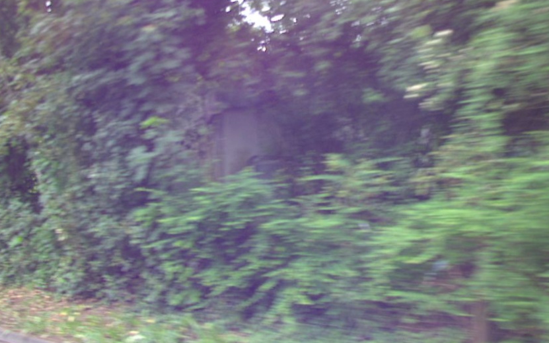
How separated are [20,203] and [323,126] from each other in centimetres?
406

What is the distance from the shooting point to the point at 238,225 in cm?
538

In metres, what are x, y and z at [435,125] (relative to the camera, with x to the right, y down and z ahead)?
(1.52, -0.43, 6.35)

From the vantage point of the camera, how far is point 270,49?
775 cm

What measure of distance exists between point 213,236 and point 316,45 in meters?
2.20

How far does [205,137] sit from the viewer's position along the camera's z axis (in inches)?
226

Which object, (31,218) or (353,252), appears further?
(31,218)

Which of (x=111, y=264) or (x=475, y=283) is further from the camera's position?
(x=111, y=264)

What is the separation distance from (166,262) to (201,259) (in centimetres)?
41

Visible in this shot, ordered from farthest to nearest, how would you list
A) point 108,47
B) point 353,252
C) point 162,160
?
point 108,47 → point 162,160 → point 353,252

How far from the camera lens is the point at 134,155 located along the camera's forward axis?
5807 millimetres

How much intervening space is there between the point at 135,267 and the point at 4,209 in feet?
8.96

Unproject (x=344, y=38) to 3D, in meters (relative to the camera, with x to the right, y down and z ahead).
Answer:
(0.66, -1.25, 6.40)

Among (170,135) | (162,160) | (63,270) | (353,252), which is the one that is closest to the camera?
(353,252)

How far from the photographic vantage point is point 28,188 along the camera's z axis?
8.73 meters

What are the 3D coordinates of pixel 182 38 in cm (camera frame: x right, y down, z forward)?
(-82, -113, 575)

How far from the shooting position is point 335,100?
695 cm

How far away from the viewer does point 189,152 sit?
6135 mm

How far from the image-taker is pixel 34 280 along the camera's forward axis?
25.4ft

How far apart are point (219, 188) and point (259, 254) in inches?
27.5

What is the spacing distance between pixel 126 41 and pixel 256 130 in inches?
140

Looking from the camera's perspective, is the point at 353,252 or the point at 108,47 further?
the point at 108,47

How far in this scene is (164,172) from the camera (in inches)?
251
